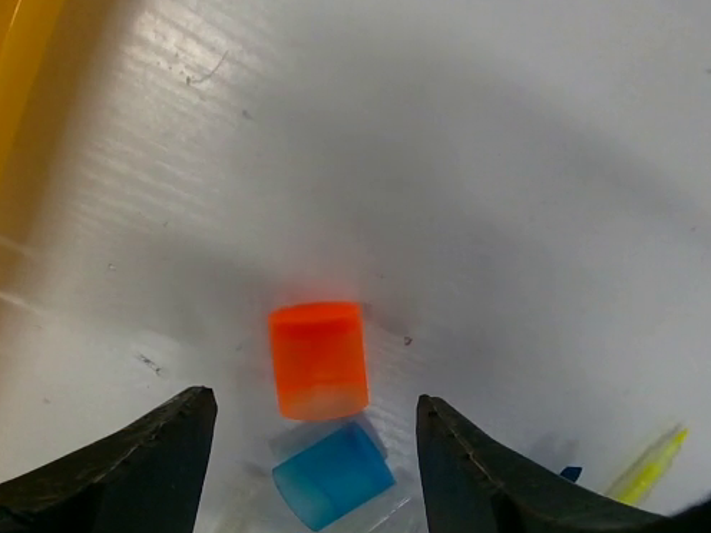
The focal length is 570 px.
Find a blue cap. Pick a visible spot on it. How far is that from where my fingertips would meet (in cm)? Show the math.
Where the fingertips would meet: at (311, 404), depth ≈ 14.9 cm
Blue cap: at (336, 473), depth ≈ 17.7 cm
Forward = object depth - fingertip depth = 17.7 - 14.9 = 2.8 cm
Right of the fingertips ≈ 0.7 cm
Down from the fingertips ≈ 2.5 cm
Straight-line distance = √(forward² + right² + down²) = √(2.8² + 0.7² + 2.5²) = 3.8 cm
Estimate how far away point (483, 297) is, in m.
0.169
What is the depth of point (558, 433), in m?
0.189
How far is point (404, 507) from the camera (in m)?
0.195
